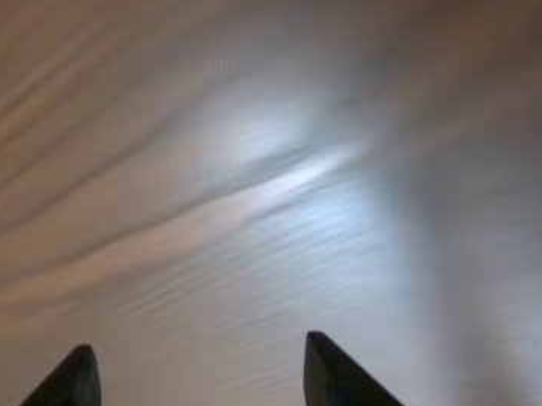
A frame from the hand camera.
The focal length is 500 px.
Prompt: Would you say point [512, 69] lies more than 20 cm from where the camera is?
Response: No.

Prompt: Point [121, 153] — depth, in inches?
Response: Around 6.5 in.

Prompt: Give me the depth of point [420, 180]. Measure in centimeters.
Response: Around 17.1 cm.

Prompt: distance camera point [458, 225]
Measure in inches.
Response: Around 7.2 in.

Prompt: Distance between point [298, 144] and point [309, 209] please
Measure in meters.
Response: Around 0.027 m.

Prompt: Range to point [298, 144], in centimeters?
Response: Around 16.3 cm.

